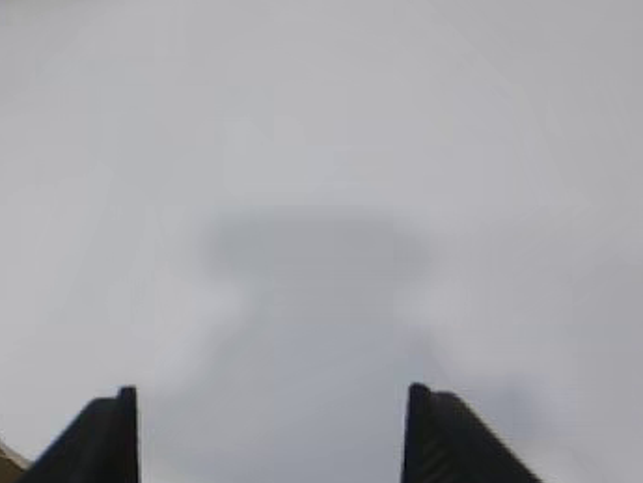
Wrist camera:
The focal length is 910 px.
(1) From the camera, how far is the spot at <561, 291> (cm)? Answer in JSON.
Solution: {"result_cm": 44.7}
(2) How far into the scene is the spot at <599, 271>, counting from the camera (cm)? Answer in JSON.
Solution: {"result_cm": 45.6}
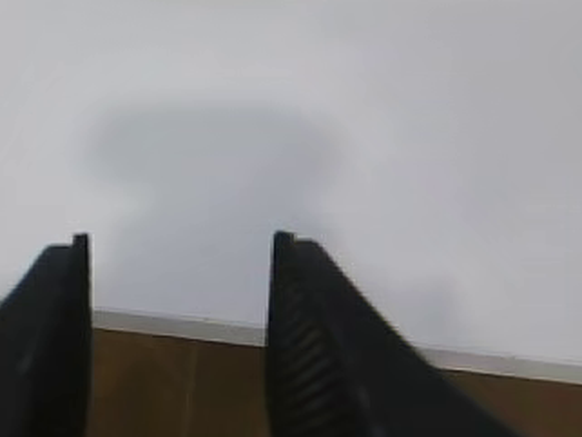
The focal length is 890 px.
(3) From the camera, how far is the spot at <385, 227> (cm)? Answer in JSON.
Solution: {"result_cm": 35.8}
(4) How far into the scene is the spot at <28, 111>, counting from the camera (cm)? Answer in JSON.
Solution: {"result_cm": 36.9}
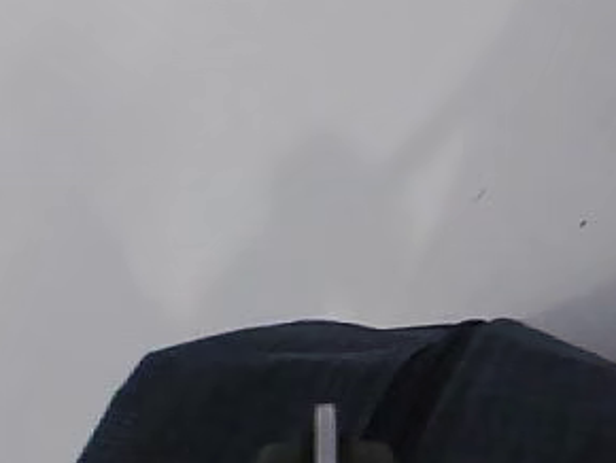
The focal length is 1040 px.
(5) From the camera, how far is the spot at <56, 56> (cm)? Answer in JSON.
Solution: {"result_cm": 45.1}
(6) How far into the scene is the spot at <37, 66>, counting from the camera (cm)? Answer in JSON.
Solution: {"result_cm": 45.4}
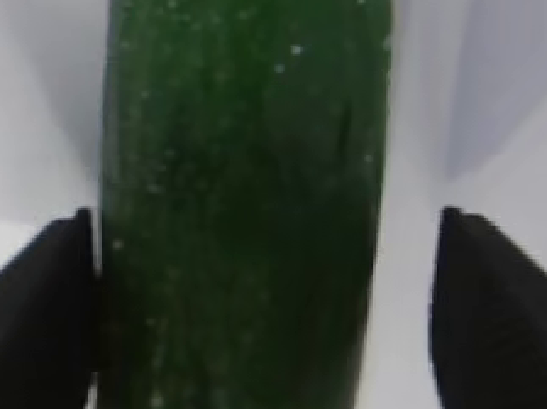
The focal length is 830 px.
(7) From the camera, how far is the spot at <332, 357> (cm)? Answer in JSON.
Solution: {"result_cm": 12.1}
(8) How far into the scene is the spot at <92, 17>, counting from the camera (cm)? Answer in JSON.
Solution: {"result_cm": 13.8}
